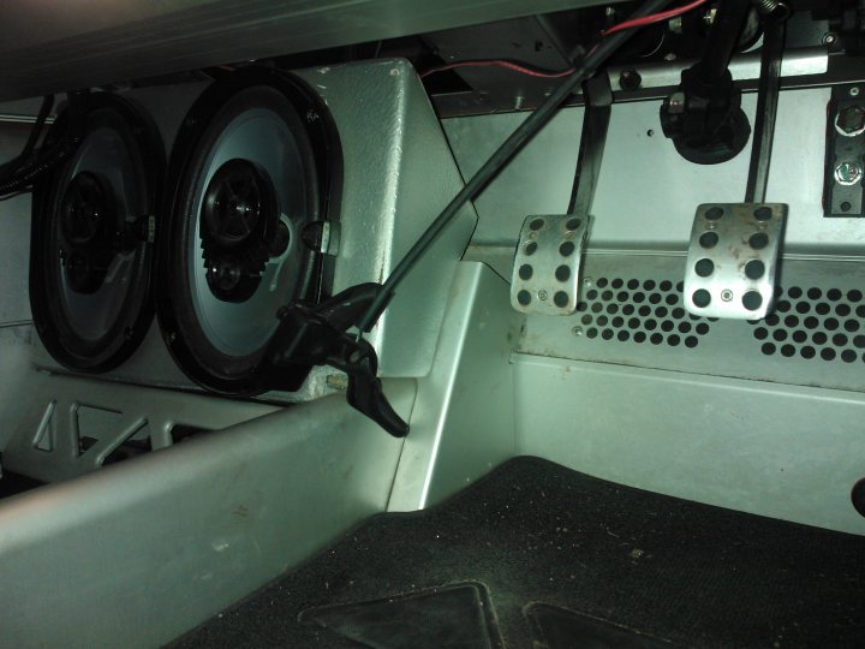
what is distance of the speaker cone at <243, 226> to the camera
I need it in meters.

0.612m.

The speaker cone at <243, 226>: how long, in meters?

0.228m.

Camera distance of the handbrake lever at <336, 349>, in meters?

0.531m.

